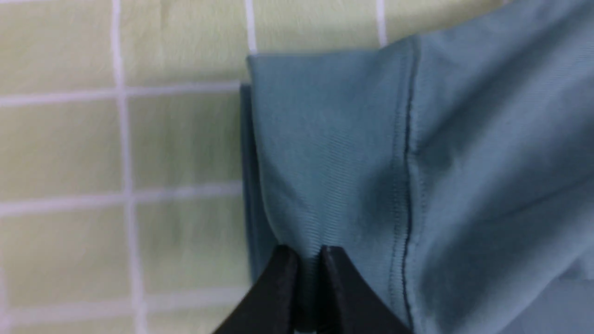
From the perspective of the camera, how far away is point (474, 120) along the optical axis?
16.9 cm

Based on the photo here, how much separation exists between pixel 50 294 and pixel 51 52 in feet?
0.309

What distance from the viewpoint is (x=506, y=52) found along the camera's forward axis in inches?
6.93

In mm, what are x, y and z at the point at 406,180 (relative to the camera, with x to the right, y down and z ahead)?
(42, 3, 163)

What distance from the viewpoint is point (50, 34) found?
0.169 metres

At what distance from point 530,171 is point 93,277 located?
0.175 metres

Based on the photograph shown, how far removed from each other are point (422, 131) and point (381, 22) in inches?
1.94

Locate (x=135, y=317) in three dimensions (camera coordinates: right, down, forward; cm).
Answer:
(-5.9, 5.3, 15.3)

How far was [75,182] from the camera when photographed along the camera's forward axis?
0.527ft

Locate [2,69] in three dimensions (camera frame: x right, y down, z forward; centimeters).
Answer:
(-11.8, -4.1, 16.7)

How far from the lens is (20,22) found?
17.0 cm

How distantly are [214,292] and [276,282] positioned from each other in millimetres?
70

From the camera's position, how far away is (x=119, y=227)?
0.519 feet

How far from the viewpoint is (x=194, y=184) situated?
16.2 cm

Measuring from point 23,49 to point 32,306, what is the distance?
0.100m

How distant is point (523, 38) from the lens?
177 mm

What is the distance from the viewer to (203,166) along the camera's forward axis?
0.163 m

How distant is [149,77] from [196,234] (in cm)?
6.6
